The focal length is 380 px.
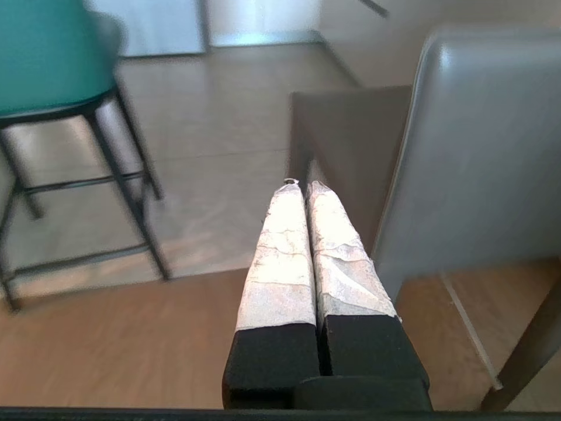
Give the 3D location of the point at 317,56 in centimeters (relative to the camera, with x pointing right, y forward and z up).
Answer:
(23.7, 243.6, 98.5)

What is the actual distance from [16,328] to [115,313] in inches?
9.79

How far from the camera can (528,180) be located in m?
0.37

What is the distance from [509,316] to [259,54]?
205.2 cm

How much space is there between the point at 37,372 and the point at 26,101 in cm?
63.2

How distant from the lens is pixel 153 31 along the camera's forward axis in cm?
228.5

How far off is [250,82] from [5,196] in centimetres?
133.8

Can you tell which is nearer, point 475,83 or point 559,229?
point 475,83

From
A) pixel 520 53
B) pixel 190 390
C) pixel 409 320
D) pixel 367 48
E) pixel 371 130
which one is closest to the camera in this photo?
pixel 520 53

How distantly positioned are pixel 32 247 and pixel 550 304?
1330 millimetres

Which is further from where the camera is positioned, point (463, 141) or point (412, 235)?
point (412, 235)

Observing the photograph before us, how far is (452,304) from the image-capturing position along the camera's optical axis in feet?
3.48

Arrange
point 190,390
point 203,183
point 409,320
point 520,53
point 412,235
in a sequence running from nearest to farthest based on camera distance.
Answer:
point 520,53 < point 412,235 < point 190,390 < point 409,320 < point 203,183

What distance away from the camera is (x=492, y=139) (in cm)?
32.6

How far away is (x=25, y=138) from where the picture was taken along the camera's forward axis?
1.61 metres

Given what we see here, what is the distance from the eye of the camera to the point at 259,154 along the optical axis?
62.57 inches

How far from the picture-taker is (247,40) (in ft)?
8.32

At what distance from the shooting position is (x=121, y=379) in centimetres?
87.4

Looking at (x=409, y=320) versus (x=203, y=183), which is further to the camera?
(x=203, y=183)

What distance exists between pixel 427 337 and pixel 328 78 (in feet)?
5.37

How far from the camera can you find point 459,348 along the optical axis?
3.157 feet

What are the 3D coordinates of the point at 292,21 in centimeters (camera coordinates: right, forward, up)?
(7.9, 250.4, 124.3)

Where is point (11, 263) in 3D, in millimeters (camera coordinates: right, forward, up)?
(-813, 1113, -160)
